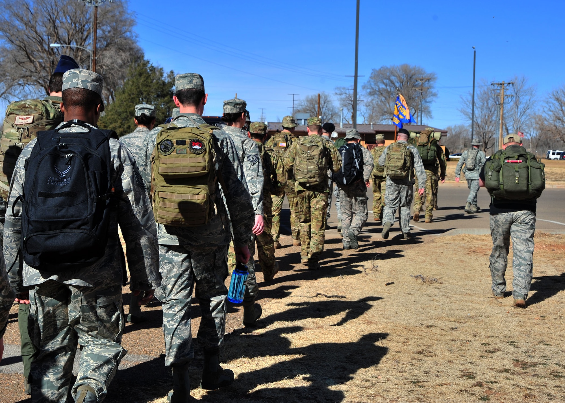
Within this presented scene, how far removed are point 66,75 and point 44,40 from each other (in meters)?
49.3

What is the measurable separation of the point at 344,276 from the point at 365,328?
7.61 ft

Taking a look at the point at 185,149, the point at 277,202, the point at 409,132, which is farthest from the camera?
the point at 409,132

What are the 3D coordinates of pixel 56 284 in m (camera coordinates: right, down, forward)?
(-1.16, 0.43, 2.83)

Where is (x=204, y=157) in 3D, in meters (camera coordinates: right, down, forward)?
(-0.48, -0.27, 3.37)

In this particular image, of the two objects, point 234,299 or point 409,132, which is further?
point 409,132

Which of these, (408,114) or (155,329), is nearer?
(155,329)

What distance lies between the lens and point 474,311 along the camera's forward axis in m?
6.33

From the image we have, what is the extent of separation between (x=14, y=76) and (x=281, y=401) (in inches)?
1931

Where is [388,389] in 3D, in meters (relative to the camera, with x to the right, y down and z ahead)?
(0.80, 1.42, 4.14)

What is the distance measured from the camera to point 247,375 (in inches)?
173

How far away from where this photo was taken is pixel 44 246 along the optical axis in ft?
8.61

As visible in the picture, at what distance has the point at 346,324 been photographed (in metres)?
5.90

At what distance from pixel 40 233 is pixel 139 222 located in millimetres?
531

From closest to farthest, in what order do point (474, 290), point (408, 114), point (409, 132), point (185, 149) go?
1. point (185, 149)
2. point (474, 290)
3. point (409, 132)
4. point (408, 114)

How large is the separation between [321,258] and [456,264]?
2.23 meters

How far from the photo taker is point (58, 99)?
14.8ft

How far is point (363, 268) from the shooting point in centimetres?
866

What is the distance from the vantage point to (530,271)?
6.45 m

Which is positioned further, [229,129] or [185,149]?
[229,129]

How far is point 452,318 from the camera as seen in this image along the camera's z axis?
607 cm

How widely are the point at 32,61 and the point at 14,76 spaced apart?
6.43 feet

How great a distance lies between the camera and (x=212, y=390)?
160 inches
